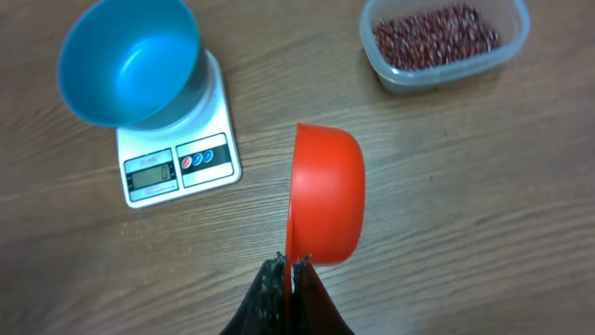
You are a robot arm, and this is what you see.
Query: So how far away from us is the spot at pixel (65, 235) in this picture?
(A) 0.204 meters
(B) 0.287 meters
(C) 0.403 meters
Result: C
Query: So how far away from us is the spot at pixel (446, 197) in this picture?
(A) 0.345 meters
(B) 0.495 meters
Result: A
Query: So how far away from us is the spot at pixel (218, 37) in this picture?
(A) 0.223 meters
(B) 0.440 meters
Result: B
